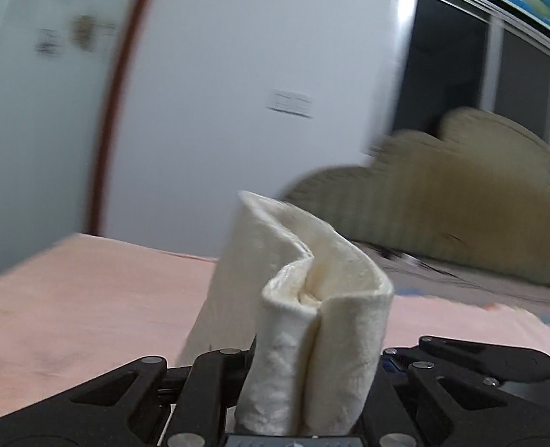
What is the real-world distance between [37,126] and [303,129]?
1.068 metres

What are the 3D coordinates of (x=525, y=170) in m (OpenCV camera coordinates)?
(1.271, -0.301, 1.507)

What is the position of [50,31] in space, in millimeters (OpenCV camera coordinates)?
(-711, -619, 849)

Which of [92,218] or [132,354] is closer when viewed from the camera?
[132,354]

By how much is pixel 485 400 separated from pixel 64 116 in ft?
4.623

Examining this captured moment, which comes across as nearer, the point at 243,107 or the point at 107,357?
the point at 107,357

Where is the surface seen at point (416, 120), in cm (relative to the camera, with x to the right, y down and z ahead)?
(66.6, -50.3, 157.3)

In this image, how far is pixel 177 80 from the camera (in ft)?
4.879

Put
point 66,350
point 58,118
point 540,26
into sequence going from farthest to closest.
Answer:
point 540,26 > point 58,118 > point 66,350

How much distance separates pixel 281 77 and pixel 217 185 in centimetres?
55.3

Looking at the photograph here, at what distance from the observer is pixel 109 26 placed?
1234 mm

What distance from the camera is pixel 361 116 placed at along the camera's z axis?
1.534 metres

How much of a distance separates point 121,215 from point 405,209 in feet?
4.270

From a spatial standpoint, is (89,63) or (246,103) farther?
(246,103)

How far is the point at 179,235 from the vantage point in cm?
159.9

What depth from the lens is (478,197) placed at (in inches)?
59.88

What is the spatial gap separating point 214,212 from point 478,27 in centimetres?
167.3

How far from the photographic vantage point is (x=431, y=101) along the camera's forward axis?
155.8 centimetres

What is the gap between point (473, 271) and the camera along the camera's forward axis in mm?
1576

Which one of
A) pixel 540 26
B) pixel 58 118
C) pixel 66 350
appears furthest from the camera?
pixel 540 26

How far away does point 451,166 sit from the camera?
4.928 feet

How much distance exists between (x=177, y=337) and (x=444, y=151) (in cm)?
146.1

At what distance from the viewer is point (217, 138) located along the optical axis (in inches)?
60.29
